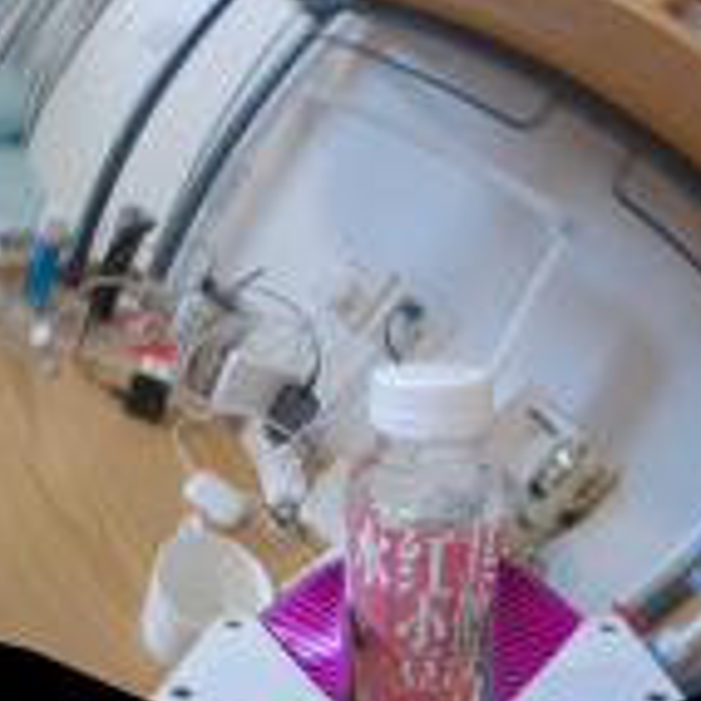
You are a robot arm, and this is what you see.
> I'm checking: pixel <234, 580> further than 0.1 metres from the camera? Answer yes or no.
yes
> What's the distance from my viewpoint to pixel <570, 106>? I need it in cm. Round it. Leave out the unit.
30
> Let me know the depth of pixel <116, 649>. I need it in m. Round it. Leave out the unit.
0.20
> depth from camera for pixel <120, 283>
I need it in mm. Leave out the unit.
478
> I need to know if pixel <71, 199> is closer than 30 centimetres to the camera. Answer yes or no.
no
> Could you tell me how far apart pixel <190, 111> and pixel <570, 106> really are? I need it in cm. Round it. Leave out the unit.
53
